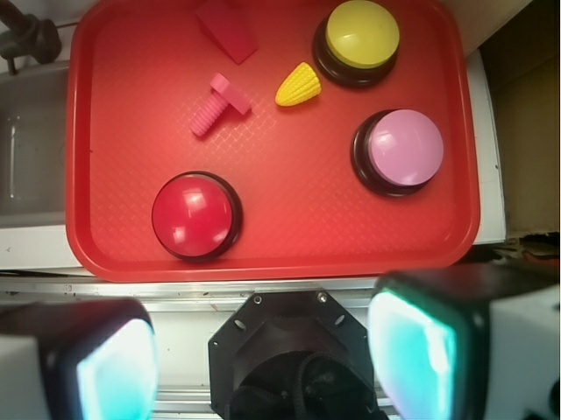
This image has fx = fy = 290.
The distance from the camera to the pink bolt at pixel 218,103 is 26.7 cm.
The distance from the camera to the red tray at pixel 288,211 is 28.9 cm.
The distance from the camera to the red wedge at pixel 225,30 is 28.6 cm.
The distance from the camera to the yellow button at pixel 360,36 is 26.4 cm.
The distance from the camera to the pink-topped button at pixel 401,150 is 26.1 cm.
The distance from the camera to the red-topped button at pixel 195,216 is 25.1 cm.
